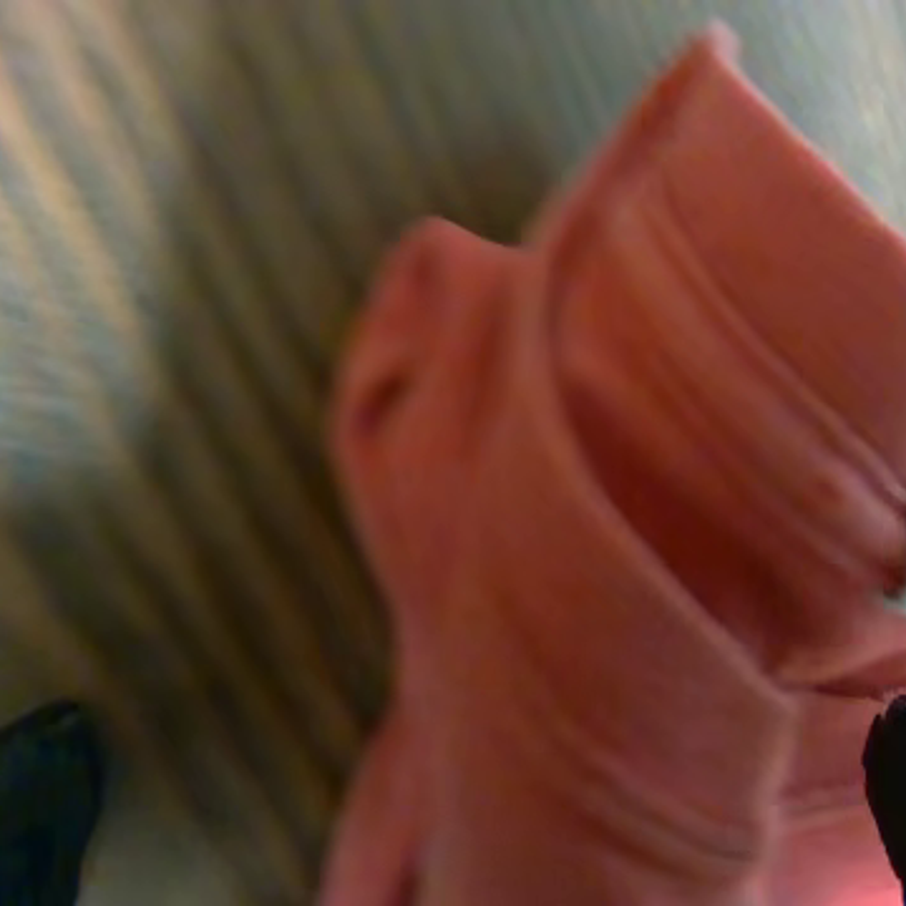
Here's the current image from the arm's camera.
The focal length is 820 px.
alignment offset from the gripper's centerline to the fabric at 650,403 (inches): 0.7 right, 1.6 up
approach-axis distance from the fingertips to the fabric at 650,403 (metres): 0.006
